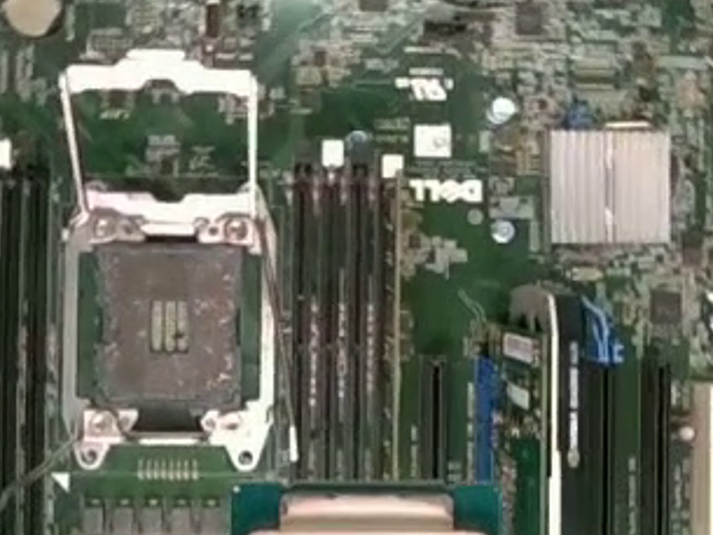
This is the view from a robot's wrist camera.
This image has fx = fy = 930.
Edge to edge, the finned silver heatsink at (608, 176) spans 0.045 m.
